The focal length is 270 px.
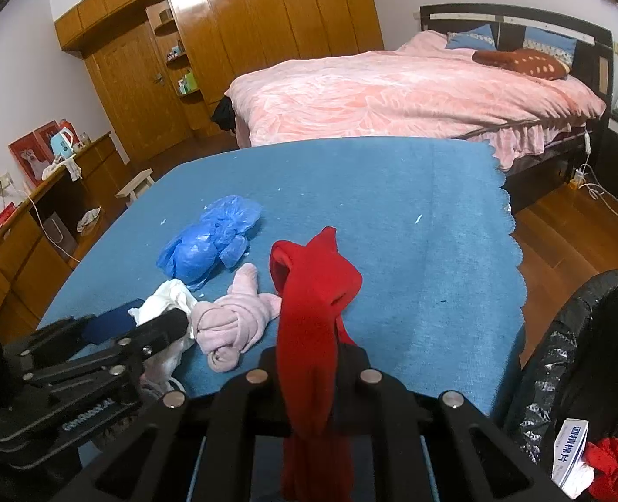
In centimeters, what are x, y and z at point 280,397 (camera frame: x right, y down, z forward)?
(-0.9, 4.4, 7.2)

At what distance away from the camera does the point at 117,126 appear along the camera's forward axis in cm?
256.3

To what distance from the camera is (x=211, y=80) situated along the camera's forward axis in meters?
2.321

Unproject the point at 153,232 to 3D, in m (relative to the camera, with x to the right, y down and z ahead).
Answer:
(-0.211, -0.027, 0.319)

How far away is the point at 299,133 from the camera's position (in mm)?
489

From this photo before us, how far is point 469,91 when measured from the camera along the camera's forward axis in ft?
1.743

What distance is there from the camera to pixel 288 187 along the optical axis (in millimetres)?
302

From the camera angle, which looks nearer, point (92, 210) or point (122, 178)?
point (92, 210)

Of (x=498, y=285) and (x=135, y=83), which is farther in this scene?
(x=135, y=83)

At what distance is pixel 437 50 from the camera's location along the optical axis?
1.392m

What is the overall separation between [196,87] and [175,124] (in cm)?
71.8

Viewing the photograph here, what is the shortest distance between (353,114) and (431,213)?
40.1 centimetres

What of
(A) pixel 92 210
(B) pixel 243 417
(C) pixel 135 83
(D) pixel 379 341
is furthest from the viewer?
(C) pixel 135 83

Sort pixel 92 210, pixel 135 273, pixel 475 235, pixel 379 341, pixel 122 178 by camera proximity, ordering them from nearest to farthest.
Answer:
pixel 379 341
pixel 475 235
pixel 135 273
pixel 92 210
pixel 122 178

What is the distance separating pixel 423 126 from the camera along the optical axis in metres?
0.515

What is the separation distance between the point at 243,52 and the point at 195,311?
3.080m

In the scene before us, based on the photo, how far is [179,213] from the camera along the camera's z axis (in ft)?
1.094

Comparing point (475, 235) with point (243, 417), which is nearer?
point (243, 417)

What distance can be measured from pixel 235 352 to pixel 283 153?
31.3cm

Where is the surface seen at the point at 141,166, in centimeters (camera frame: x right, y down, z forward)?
(-218.4, -112.0, 286.5)

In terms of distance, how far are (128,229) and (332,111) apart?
46.0 cm

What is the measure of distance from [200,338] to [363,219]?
0.531 feet

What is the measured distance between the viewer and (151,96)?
2526mm
